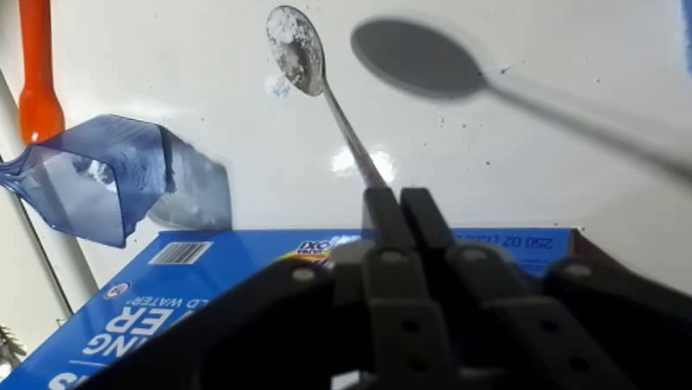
* **farther of the spot at (523,47) and the spot at (214,286):** The spot at (214,286).
* **depth of the spot at (134,59):** 40.4 centimetres.
* **the spot at (588,162) range from camera:** 33.3 centimetres.
* **deeper of the spot at (72,243) and the spot at (250,103):** The spot at (72,243).
* **the spot at (168,78) depth:** 40.2 centimetres.
* **true distance the spot at (588,162) to the spot at (72,243):** 41.1 centimetres.
